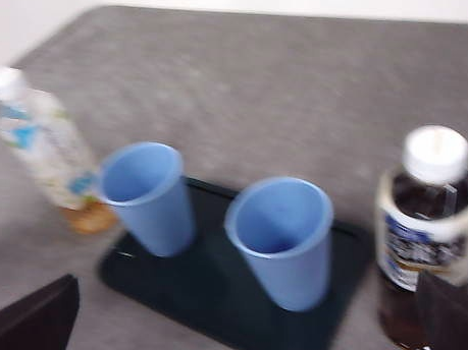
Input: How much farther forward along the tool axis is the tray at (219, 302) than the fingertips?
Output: 0.266m
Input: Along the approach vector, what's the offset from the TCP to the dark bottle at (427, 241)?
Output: 0.131m
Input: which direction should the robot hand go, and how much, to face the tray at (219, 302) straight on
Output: Left by 0.026m, then down by 0.201m
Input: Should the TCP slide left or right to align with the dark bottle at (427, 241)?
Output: Right
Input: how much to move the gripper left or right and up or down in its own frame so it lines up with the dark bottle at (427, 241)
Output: Right by 0.104m, then down by 0.059m
